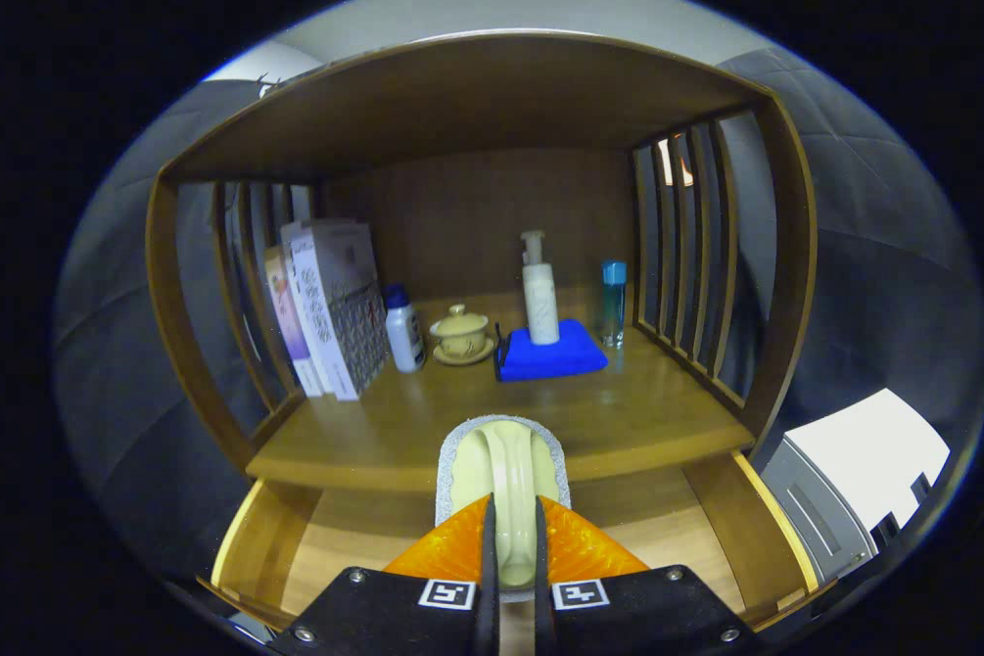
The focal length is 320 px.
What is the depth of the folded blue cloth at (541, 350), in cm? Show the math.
True size: about 13.1 cm
Edges: (500, 355), (595, 344)
Size in pixels = sqrt((595 - 500)^2 + (355 - 344)^2) = 96 px
Depth = focal length * true size / size in pixels = 320 * 13.1 / 96 = 43.7 cm
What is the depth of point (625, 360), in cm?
42.7
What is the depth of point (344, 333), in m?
0.354
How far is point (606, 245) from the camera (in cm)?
48.6
